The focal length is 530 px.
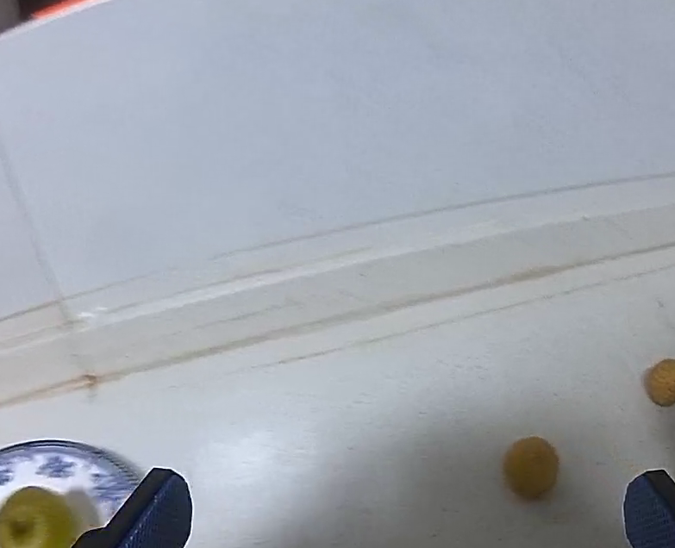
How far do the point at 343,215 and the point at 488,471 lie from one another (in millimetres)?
191

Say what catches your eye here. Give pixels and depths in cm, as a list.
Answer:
- blue-patterned plate (70,463): 28.1 cm

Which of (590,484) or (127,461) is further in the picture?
(127,461)

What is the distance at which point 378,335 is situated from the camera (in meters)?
0.360

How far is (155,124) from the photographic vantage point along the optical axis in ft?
0.992

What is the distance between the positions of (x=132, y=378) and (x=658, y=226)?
1.438 feet

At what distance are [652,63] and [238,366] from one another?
1.253ft

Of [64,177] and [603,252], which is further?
[603,252]

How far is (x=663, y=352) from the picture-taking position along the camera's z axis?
0.299m

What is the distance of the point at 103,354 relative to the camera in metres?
0.356

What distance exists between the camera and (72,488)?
0.267 m

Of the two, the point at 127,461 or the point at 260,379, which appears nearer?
the point at 127,461

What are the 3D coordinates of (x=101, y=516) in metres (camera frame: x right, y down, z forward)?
(-0.134, 0.128, 0.248)

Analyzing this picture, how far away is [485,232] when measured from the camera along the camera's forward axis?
1.218ft

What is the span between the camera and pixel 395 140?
33.8 cm

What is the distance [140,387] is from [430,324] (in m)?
0.209

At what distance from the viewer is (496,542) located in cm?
21.5

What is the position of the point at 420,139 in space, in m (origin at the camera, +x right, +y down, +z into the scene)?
(0.053, -0.090, 0.339)
